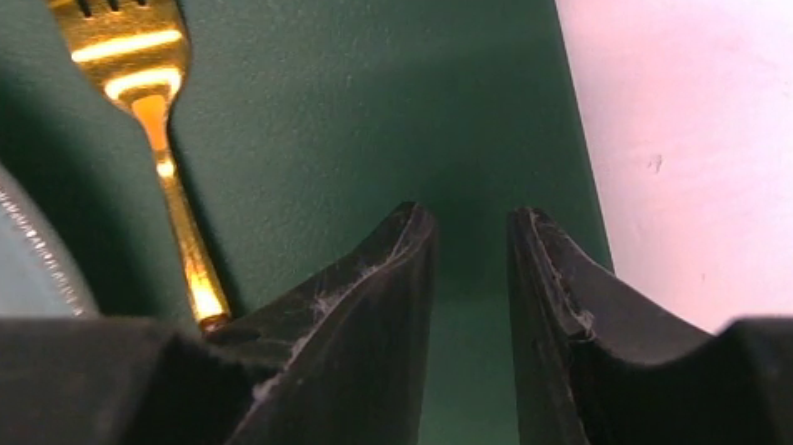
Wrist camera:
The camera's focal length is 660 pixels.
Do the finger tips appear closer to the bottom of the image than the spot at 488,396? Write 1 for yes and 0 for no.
0
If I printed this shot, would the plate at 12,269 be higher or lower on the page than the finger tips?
lower
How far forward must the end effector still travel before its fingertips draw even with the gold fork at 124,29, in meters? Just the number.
0.026
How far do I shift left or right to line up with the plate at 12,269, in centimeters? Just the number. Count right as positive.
-9.2
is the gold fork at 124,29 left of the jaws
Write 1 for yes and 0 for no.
1
